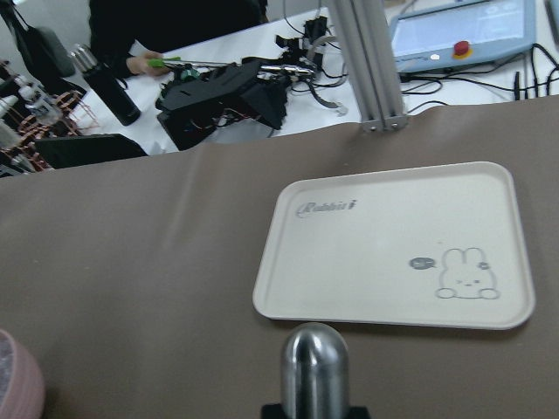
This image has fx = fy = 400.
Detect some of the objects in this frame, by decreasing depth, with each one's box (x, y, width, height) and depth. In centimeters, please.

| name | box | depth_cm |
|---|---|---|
| clear plastic bottle | [19, 86, 43, 41] | 114.7 |
| black water bottle | [70, 45, 71, 81] | 111.4 |
| aluminum profile post | [329, 0, 78, 131] | 50.7 |
| white rectangular tray | [253, 161, 282, 168] | 46.9 |
| pink bowl | [0, 329, 45, 90] | 46.4 |

